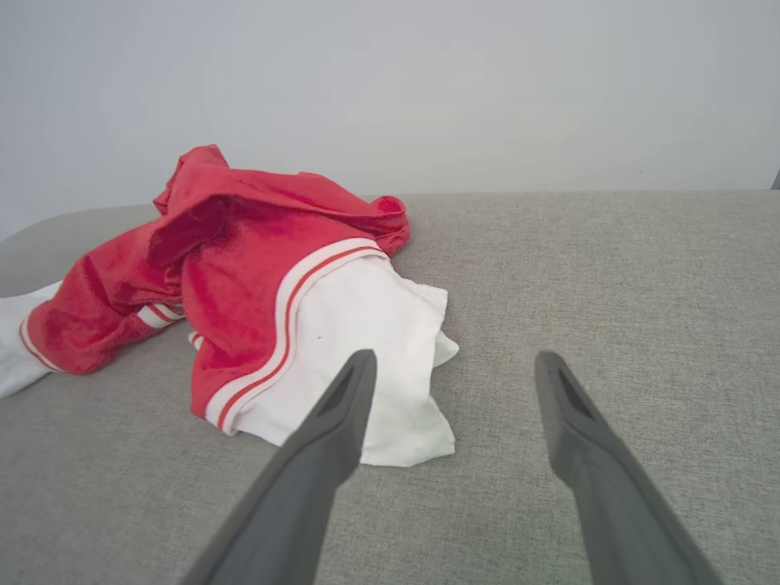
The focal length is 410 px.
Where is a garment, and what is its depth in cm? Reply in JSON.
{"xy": [257, 261], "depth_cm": 22.9}
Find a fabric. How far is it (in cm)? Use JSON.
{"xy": [752, 315], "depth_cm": 22.5}
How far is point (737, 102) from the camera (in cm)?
41.0
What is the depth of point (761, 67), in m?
0.384
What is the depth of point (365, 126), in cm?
50.5
